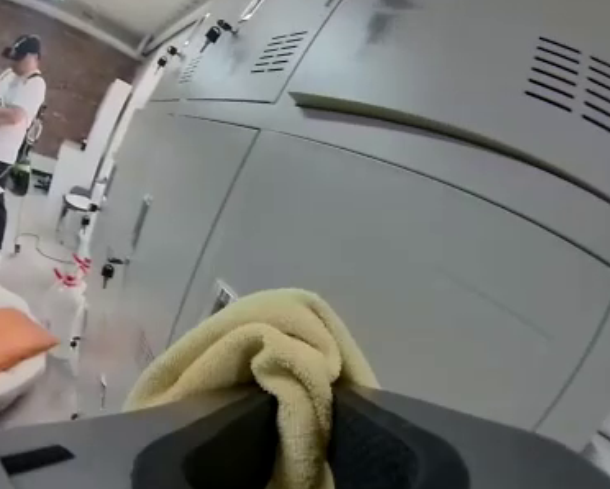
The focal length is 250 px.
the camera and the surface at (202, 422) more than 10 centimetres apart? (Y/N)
N
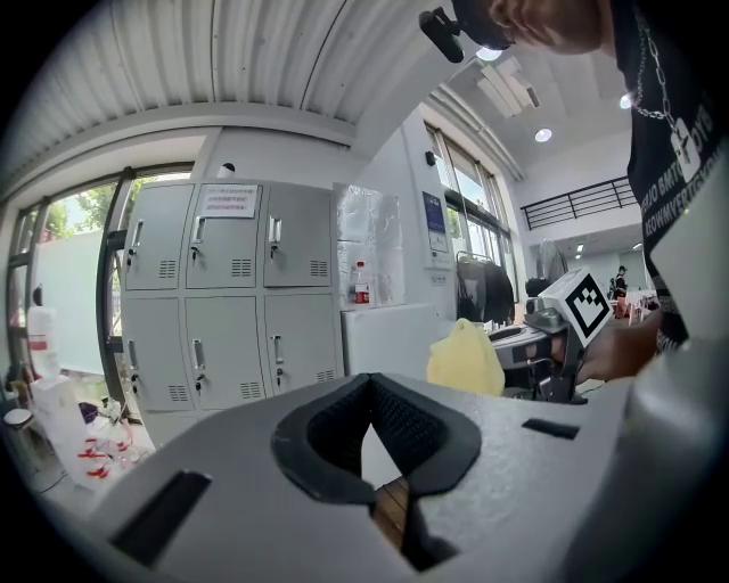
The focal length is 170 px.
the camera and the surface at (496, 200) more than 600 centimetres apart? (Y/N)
N
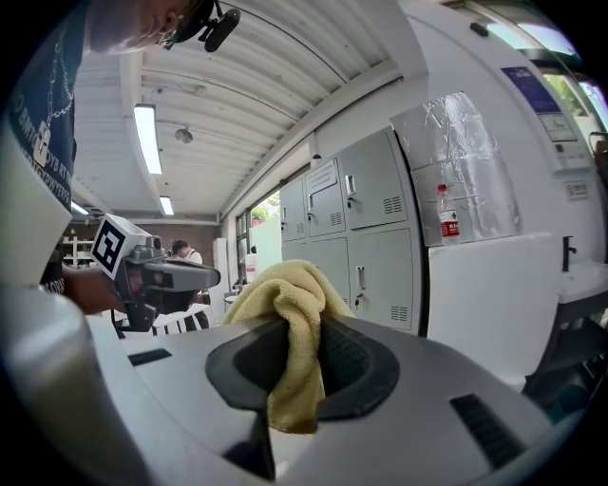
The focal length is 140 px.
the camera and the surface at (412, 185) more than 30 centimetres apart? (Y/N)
Y
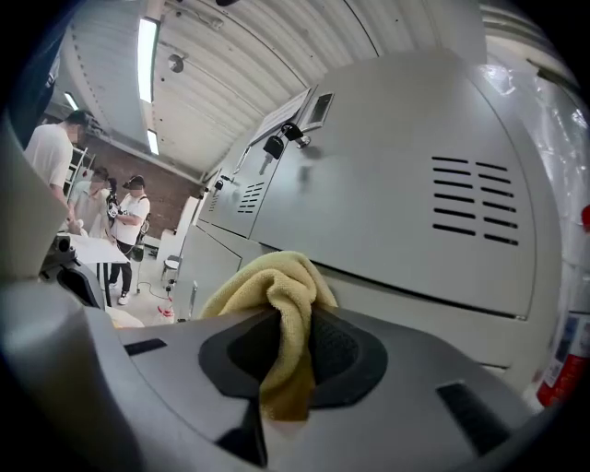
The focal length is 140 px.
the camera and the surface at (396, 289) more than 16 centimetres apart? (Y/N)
N
